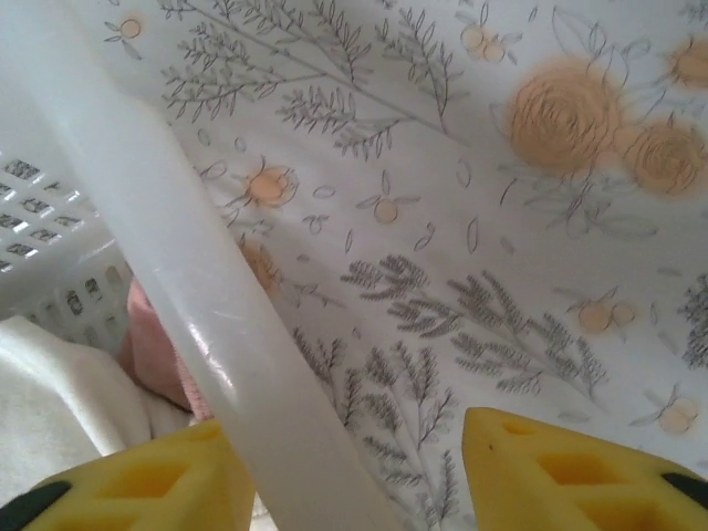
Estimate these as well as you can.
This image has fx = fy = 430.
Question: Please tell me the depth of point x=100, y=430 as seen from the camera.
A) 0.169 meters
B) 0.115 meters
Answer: A

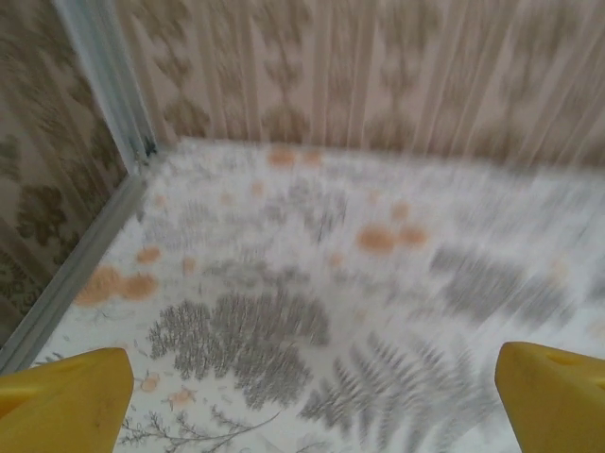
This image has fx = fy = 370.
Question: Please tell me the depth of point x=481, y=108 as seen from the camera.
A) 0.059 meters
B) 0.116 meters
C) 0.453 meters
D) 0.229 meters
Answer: C

